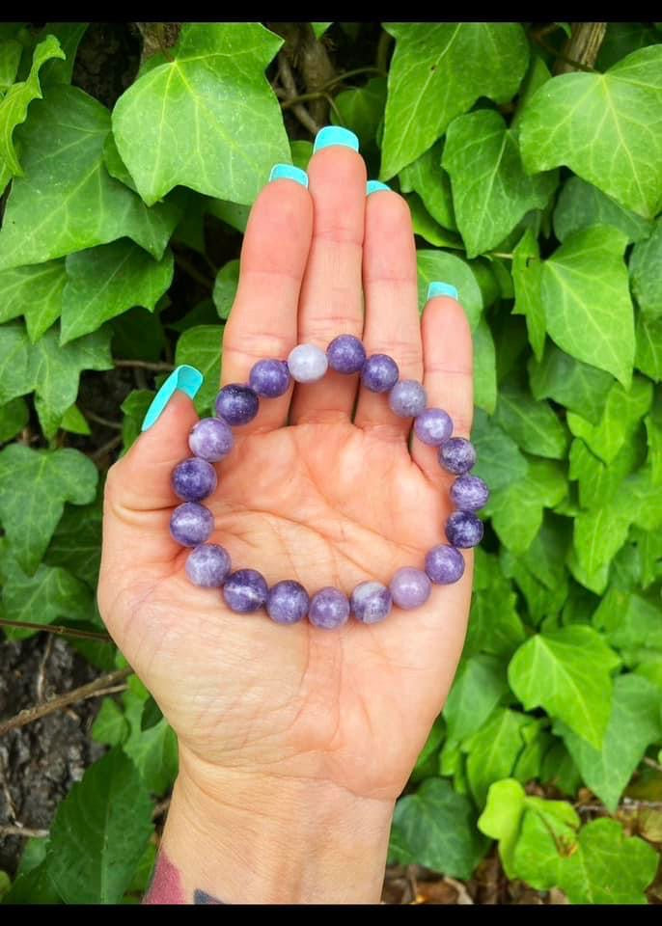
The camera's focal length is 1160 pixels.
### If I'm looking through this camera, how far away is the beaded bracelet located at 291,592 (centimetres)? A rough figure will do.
31 cm

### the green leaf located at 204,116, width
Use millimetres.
55 mm

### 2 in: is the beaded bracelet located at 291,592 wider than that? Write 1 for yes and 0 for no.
1

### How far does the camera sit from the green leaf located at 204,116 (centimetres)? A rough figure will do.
30 cm

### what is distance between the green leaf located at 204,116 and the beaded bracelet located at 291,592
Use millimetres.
128 mm

